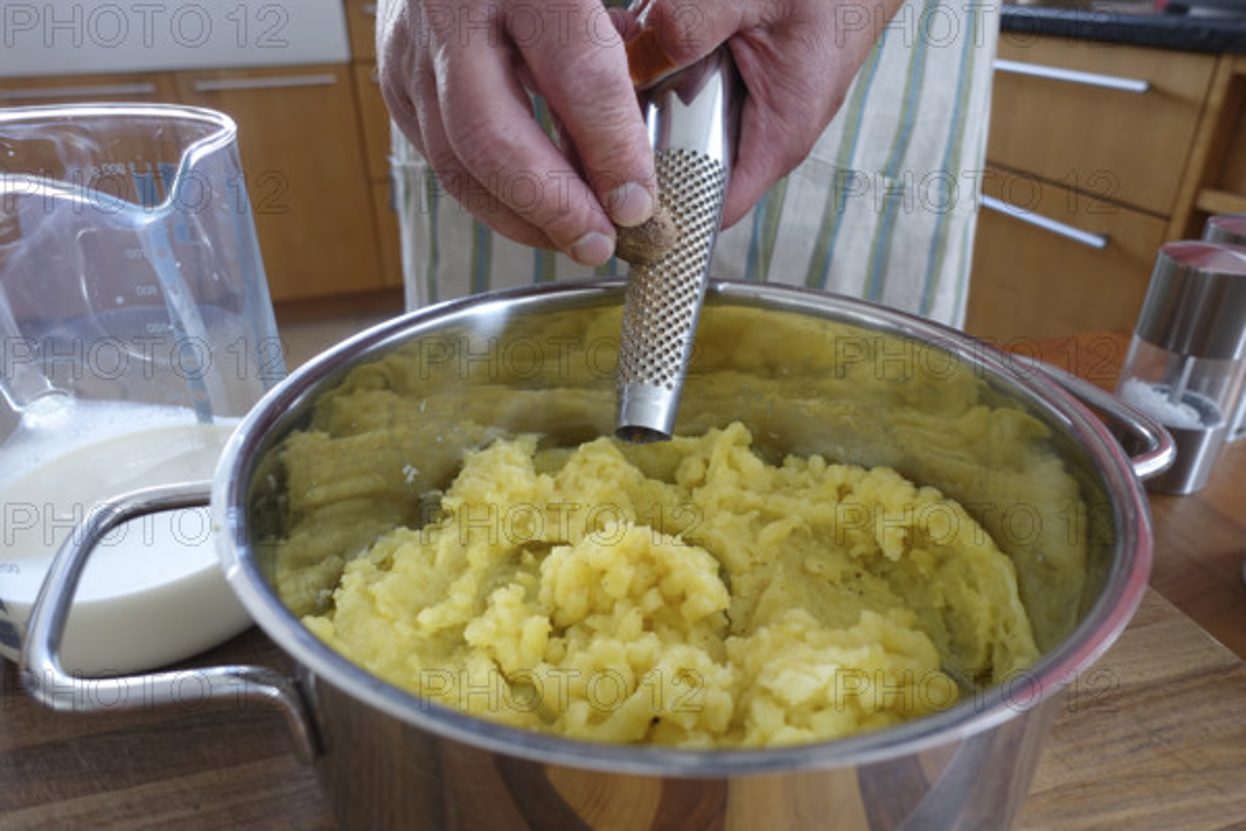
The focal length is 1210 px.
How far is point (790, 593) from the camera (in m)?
0.38
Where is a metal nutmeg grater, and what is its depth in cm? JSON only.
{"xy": [686, 269], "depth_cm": 37.0}
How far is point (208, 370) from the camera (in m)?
0.41
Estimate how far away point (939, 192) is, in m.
0.51
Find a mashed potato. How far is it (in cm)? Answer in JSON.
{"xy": [657, 591], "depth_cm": 36.0}
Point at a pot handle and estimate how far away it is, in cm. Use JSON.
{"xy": [150, 684], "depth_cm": 26.9}
